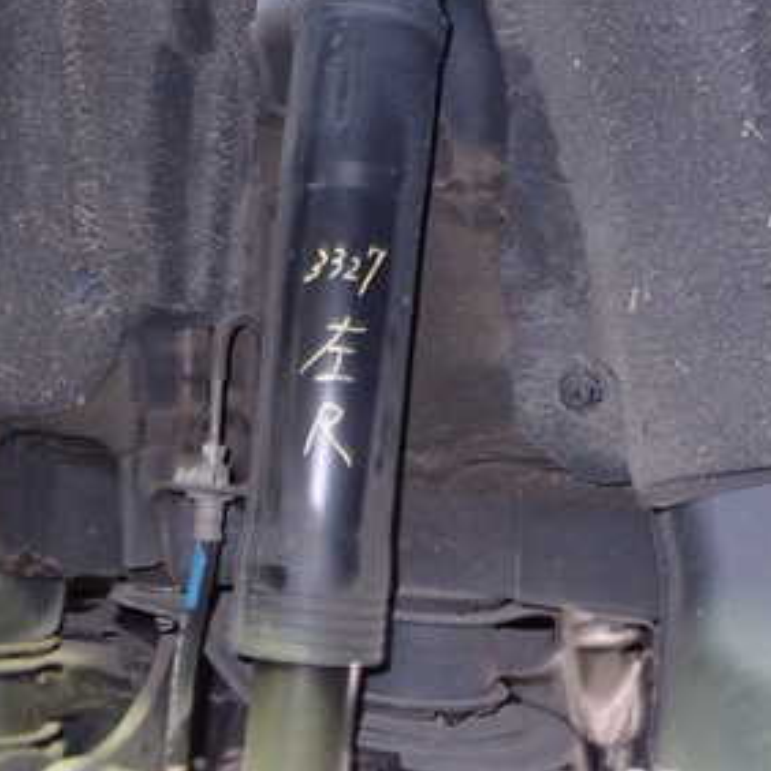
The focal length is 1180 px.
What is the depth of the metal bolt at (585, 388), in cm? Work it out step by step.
Edge pixels: (581, 362), (581, 414)
Real span ≈ 2.9 cm
Span in pixels = 414 − 362 = 52 px
Distance = focal length × real span ÷ span in pixels = 1180 × 2.9 ÷ 52 = 65.8 cm
